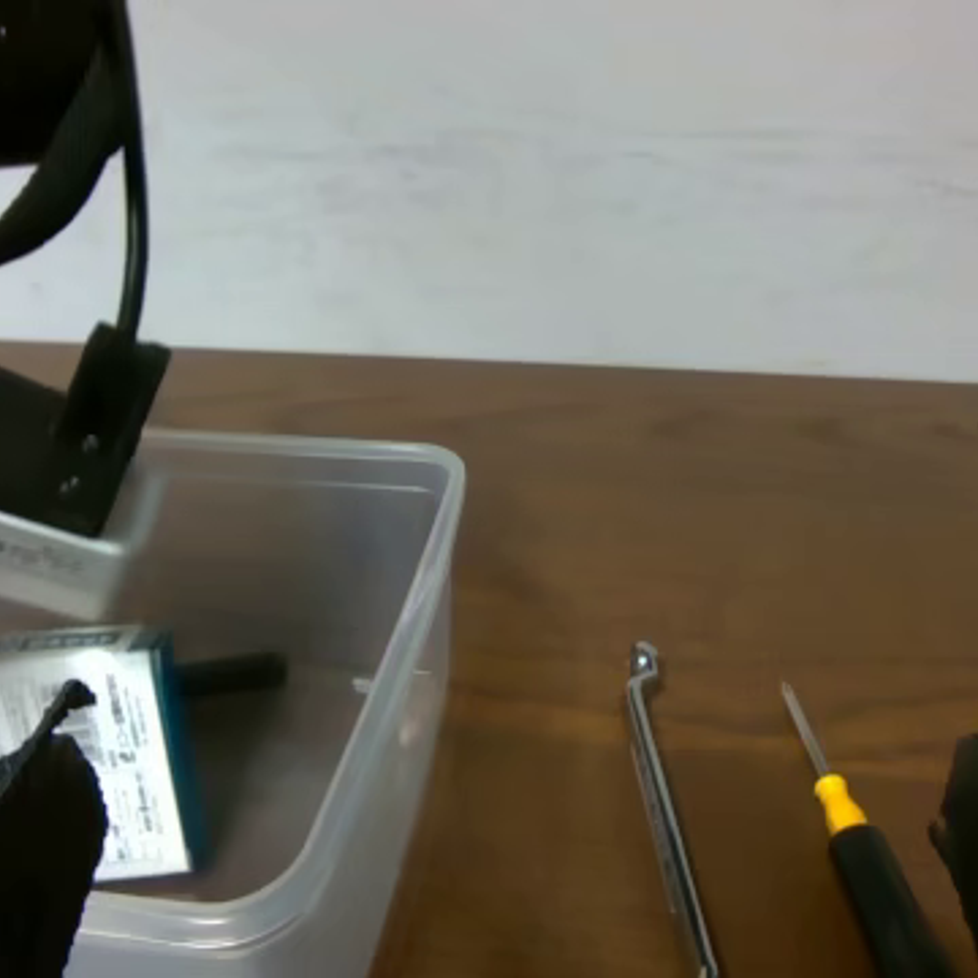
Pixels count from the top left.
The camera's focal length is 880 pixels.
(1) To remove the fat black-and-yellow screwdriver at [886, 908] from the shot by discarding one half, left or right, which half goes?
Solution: right
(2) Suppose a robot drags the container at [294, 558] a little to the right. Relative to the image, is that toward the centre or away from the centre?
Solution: toward the centre
